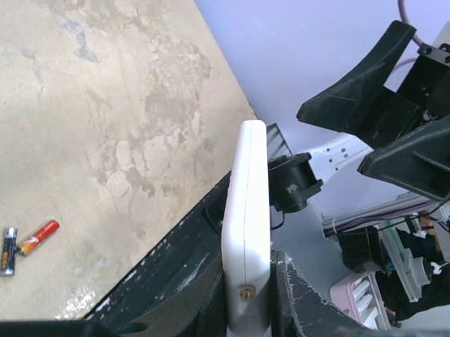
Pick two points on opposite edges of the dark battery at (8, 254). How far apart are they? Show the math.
Real size ≈ 4.2 cm
Endpoints: (7, 276), (10, 228)
Size in the image = sqrt((10 - 7)^2 + (276 - 228)^2) = 48 px
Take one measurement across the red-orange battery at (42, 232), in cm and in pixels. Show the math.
Real size ≈ 4.3 cm
Endpoints: (19, 253), (56, 221)
Size in the image = sqrt((56 - 19)^2 + (253 - 221)^2) = 49 px
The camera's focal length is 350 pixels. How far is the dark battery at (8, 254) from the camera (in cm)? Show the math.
Distance = focal length * real size / size in the image = 350 * 4.2 / 48 = 30.6 cm
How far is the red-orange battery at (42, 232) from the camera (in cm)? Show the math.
Distance = focal length * real size / size in the image = 350 * 4.3 / 49 = 30.7 cm
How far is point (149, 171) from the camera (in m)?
0.474
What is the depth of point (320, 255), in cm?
84.9
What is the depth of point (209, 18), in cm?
76.9
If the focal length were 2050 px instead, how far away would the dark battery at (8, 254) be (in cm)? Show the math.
Distance = focal length * real size / size in the image = 2050 * 4.2 / 48 = 179.4 cm
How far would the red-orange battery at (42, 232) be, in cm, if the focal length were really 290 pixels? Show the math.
Distance = focal length * real size / size in the image = 290 * 4.3 / 49 = 25.4 cm
